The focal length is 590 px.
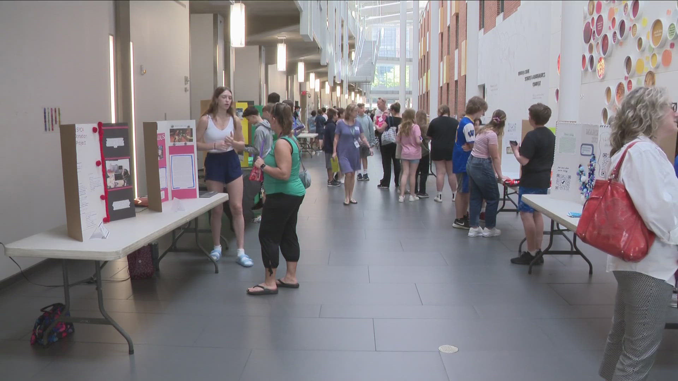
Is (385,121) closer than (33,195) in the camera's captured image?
No

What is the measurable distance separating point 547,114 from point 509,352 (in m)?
2.79

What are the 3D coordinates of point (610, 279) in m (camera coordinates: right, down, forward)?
(2.47, 0.81, 5.35)

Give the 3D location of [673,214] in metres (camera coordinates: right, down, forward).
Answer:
(1.43, 0.10, 2.52)

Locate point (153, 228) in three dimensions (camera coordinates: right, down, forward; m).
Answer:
(-1.31, 0.27, 4.13)

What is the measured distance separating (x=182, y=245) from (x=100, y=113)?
1.71 m

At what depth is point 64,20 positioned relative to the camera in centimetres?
567

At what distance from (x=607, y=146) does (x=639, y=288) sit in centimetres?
236

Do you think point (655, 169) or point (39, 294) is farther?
point (39, 294)

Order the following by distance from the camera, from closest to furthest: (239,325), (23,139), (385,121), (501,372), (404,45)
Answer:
(501,372) → (239,325) → (23,139) → (385,121) → (404,45)

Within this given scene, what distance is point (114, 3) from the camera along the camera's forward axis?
22.7ft

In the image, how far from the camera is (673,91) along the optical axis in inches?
264

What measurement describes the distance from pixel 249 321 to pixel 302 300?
62 cm

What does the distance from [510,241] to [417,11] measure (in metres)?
19.4

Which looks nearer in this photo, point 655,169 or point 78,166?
point 655,169

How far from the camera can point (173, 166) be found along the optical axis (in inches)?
204

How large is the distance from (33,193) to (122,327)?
1.95 m

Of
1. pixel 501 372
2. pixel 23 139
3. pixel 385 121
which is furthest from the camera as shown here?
pixel 385 121

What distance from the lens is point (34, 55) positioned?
517 centimetres

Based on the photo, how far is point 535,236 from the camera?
5906 mm

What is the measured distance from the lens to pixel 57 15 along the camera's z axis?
553 centimetres

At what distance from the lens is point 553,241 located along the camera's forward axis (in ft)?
22.8

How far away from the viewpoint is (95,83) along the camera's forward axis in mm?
6379
